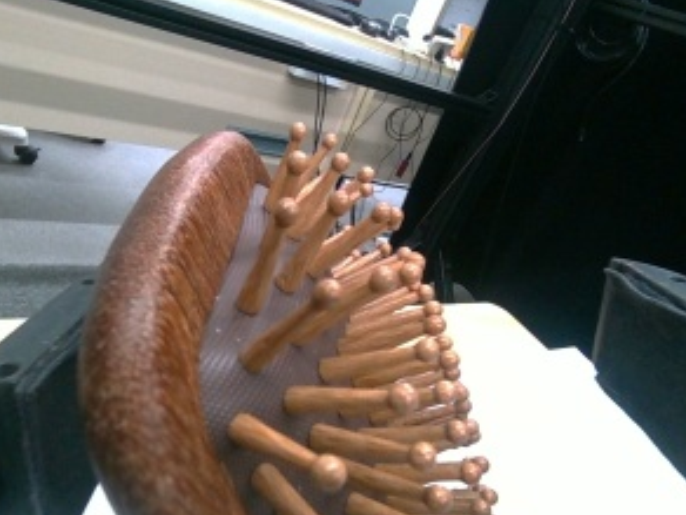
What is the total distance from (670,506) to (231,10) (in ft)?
3.84

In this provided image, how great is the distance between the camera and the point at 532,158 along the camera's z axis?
4.549 feet

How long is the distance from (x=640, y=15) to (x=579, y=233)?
52.7 cm

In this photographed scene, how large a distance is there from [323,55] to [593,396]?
2.597 feet

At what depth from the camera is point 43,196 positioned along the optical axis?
1.45 m

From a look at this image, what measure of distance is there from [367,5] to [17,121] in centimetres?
110.7

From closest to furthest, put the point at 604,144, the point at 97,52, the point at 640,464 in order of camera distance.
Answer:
the point at 640,464, the point at 97,52, the point at 604,144

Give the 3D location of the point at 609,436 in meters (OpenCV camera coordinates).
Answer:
(0.221, 0.148, 0.431)

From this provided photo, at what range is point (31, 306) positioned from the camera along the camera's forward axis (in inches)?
43.78

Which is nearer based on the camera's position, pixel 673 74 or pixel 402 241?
pixel 673 74

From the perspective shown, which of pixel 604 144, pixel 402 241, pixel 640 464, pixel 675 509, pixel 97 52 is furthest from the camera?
pixel 402 241

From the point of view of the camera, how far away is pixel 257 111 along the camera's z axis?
135.7 cm

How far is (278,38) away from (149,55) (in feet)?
1.22

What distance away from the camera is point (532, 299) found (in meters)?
1.48

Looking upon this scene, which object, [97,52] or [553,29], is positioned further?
[553,29]

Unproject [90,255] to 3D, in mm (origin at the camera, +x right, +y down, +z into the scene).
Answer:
(-674, -6, 1327)

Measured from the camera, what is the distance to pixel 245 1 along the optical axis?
116.3 centimetres

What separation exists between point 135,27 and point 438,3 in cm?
399.1

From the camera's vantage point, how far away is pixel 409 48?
1536mm

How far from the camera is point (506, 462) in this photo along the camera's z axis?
1.167 feet

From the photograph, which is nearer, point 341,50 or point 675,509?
point 675,509

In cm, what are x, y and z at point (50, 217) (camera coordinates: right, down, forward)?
(-81.9, -11.1, 138.6)

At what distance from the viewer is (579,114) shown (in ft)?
4.39
